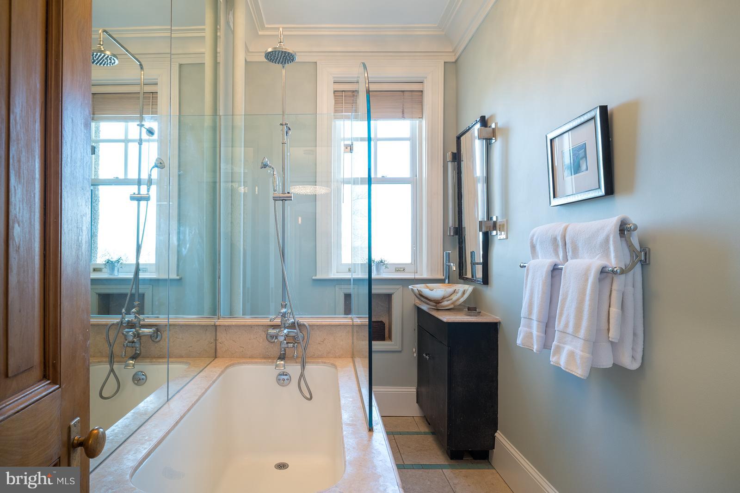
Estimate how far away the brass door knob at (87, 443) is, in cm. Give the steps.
Edge pixels: (71, 443), (105, 443)
Real span ≈ 6.7 cm
Span in the image = 105 − 71 = 34 px
Focal length ≈ 370 px
Depth = focal length × real span ÷ span in the image = 370 × 6.7 ÷ 34 = 72.9 cm
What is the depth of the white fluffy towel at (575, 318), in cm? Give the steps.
Edge pixels: (585, 259), (568, 372)
Real span ≈ 38.3 cm
Span in the image = √((585 − 568)² + (372 − 259)²) = 114 px
Depth = focal length × real span ÷ span in the image = 370 × 38.3 ÷ 114 = 124.3 cm
